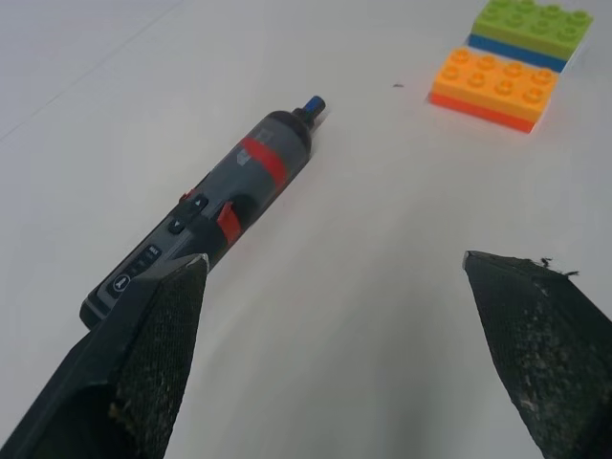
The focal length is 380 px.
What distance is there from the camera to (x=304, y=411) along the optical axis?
5.87 inches

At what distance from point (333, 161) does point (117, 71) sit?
0.639ft

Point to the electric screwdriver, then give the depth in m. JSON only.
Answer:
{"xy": [214, 210], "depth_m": 0.180}

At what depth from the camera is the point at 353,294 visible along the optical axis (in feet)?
0.586

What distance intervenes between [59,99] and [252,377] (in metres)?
0.259

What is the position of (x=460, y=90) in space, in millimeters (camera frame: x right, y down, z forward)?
(86, -80, 218)

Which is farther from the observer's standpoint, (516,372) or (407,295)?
(407,295)

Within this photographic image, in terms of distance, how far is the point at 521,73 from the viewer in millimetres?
214

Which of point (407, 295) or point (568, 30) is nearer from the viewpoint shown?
point (407, 295)

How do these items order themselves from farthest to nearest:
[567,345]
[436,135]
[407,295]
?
[436,135], [407,295], [567,345]

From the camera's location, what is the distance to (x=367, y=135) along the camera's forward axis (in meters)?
0.228

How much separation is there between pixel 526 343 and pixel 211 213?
14.0cm

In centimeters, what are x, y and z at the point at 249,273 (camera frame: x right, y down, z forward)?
(-3.0, 2.1, 19.4)

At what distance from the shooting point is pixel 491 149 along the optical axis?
0.214m

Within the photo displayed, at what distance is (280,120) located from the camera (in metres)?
0.203

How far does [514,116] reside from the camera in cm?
21.2

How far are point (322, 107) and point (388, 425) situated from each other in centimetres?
16.8

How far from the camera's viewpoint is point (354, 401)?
0.150 metres
